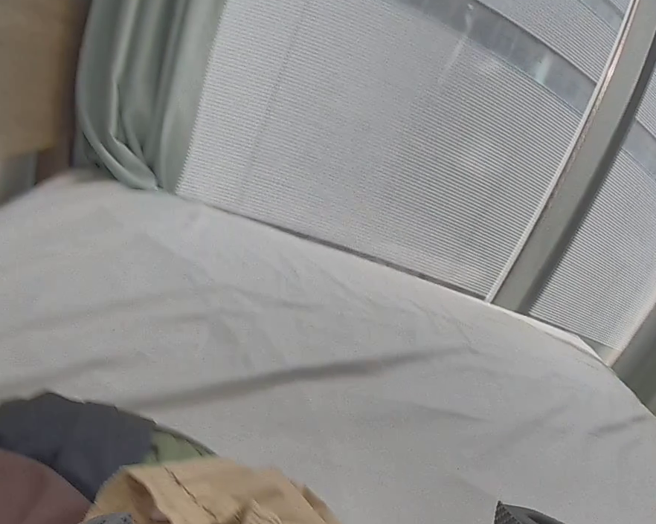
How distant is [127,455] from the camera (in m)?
0.26

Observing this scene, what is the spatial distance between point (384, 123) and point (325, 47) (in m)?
0.29

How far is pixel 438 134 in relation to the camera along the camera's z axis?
4.154 ft

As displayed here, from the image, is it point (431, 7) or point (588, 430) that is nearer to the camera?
point (588, 430)

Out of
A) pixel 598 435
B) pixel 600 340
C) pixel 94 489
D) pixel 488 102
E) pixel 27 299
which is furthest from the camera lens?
pixel 600 340

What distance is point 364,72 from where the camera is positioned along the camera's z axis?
115.5cm

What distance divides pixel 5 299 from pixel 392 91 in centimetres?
115.5

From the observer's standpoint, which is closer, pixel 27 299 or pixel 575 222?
pixel 27 299

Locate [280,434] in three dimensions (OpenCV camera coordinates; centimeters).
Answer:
(-5.4, 19.4, 40.6)

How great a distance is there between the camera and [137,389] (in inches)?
14.81

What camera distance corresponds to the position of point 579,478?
1.766 feet

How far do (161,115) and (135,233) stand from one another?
39.6 centimetres

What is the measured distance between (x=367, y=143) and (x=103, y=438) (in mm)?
1152

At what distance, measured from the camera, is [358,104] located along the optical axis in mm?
1188

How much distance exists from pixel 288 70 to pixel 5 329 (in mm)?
1029

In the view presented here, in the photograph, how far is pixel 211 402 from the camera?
0.41 m

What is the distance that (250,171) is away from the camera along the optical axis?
1.20 m

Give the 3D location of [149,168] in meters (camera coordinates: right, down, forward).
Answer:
(-0.495, -0.275, 1.024)

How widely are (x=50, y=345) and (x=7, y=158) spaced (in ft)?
2.26

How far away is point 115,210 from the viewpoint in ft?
2.65

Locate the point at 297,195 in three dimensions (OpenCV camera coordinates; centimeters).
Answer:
(-9.9, -21.6, 126.1)

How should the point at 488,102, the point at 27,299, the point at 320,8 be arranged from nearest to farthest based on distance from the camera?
the point at 27,299 → the point at 320,8 → the point at 488,102
